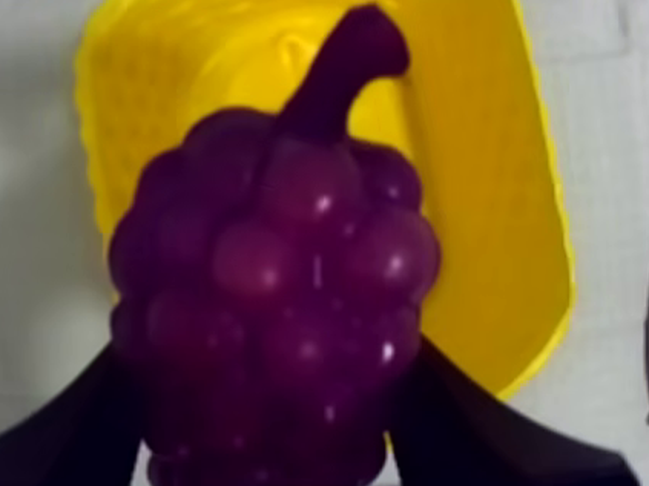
> Relative to the camera, is the spot at pixel <504, 371> nearer than the spot at pixel <57, 154>? True or false?
True
> Give me the range from the camera to the spot at pixel <51, 376>. Measure in mm. Reply in plain English.
It's 361 mm away.
> Estimate the depth separation of the spot at pixel <62, 330> relative to the spot at pixel <445, 29>. Measure in mm. Reply in plain English.
My estimate is 74 mm.
> Looking at this photo, what's the depth of the spot at pixel <527, 374>? Measure in mm. Reply in plain English.
Estimated at 238 mm.
> Tell me how far into the scene the spot at pixel <471, 43> sits, measured from the camera. Measure in mm. Reply in plain English.
Maybe 269 mm.
> Compute the norm of the vector from the spot at pixel <57, 154> to the spot at pixel <51, 376>. Measure in mm. Reply in plain English.
~149 mm
